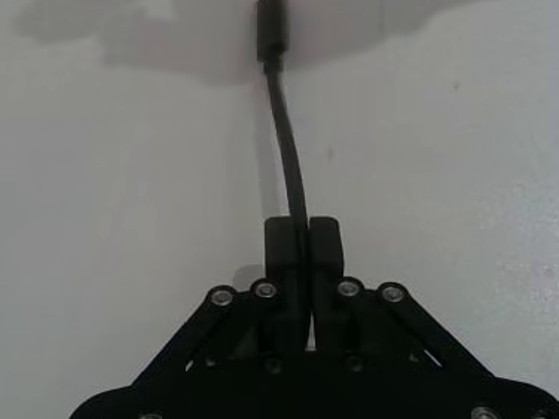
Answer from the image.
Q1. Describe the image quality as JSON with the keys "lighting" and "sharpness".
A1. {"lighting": "dim", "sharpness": "slightly blurry"}

Q2. What's the distance to the spot at pixel <109, 98> from the camera position? Use meters. Number only.
A2. 0.230

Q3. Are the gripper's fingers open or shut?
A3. The gripper's fingers are nearly shut.

Q4. Estimate how far from the lens the rod-like plug at <271, 30> is. Use meters. Number only.
A4. 0.226

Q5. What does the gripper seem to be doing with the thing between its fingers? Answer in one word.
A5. Holding

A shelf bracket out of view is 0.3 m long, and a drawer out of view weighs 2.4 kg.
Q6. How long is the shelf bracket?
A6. 0.3 m long

